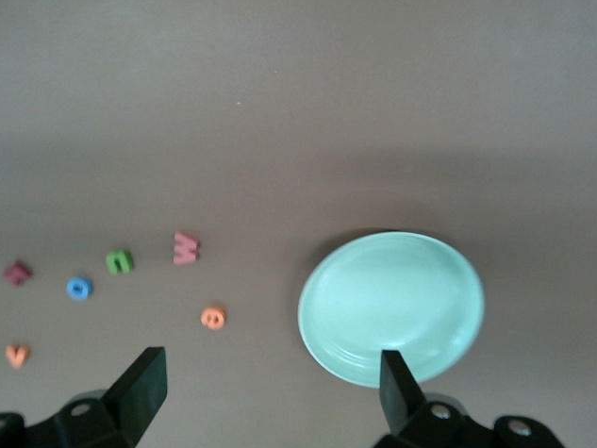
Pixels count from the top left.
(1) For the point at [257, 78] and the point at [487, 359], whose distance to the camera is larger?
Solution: point at [487, 359]
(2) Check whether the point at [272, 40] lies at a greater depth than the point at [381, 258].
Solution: Nope.
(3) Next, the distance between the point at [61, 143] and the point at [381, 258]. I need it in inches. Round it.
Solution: 14
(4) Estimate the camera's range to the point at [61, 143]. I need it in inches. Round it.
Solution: 14
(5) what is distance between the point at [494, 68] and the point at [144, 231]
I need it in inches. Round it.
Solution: 15
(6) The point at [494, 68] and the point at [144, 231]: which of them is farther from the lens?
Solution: point at [144, 231]
